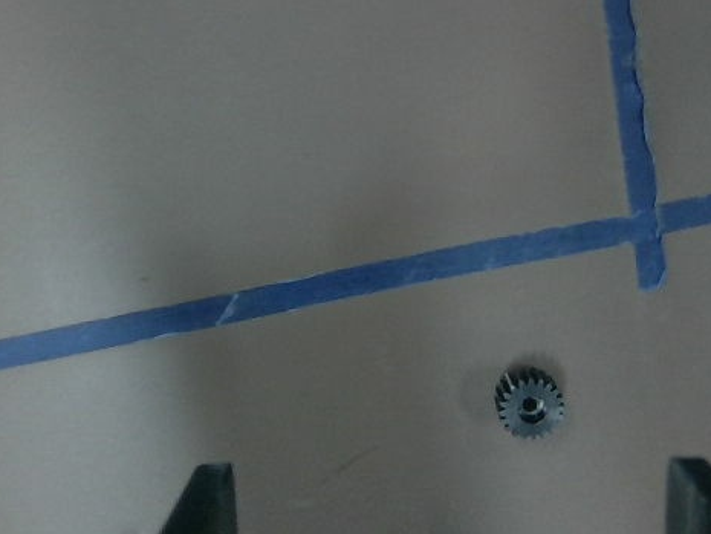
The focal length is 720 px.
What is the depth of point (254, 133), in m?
0.21
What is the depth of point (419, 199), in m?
0.22
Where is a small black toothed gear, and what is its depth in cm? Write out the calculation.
Location: (528, 393)
Edge pixels: (530, 367), (530, 436)
Apparent size = 436 - 367 = 69 px
True size ~ 2.3 cm
Distance = focal length * true size / apparent size = 720 * 2.3 / 69 = 24.0 cm
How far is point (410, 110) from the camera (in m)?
0.21
